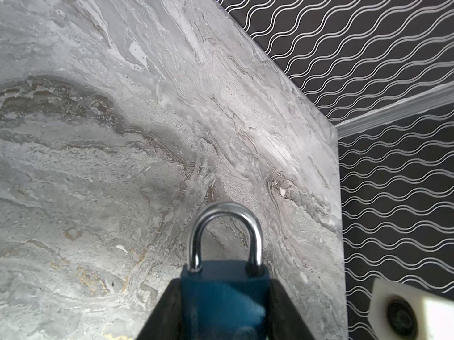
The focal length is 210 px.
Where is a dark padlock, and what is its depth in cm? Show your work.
Location: (225, 288)
Endpoints: (180, 280), (269, 280)
Size in the image = 269 - 180 = 89 px
Actual size ≈ 3.5 cm
Distance from the camera = focal length × actual size / size in the image = 210 × 3.5 / 89 = 8.3 cm
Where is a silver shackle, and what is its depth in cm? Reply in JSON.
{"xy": [223, 208], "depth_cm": 8.7}
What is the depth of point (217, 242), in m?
0.323
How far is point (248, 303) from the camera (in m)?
0.079
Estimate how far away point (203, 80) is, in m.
0.366
